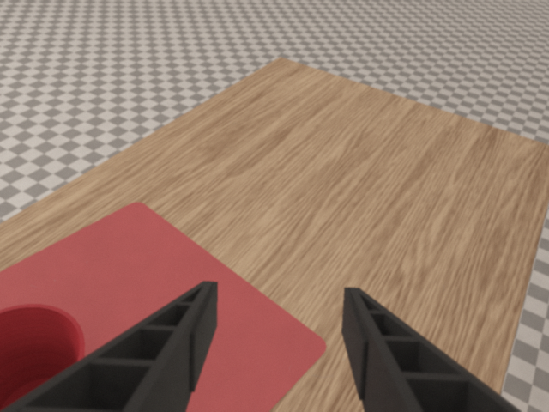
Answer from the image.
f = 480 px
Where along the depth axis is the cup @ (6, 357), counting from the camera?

35.6 cm

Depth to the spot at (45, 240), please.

50.2 cm

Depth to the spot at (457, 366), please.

9.6 cm

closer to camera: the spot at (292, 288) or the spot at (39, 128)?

The spot at (292, 288)

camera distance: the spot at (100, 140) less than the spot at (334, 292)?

No

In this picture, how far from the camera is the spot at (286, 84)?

82.9 cm

